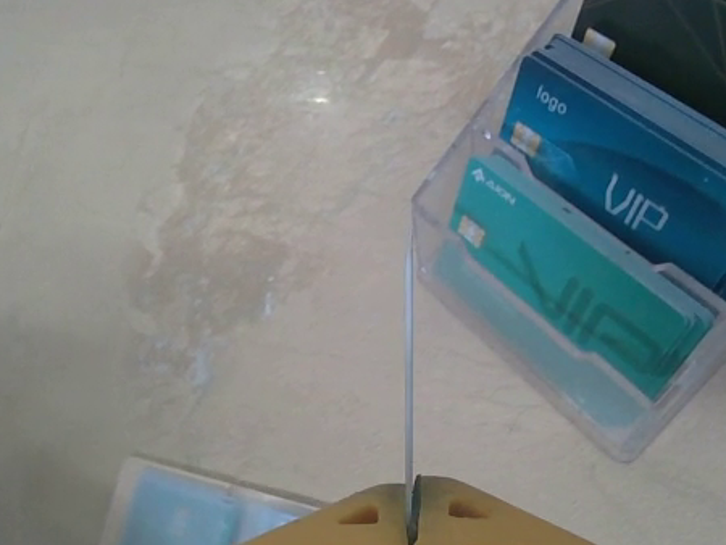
To push the card holder located at [618, 403] off the farther of the photo's left and right edges, which side of it do I poke, left or right? Answer: right
Is the card holder located at [618, 403] more or less of a hazard to an arm working on the left side of the view than to one on the right? Answer: less
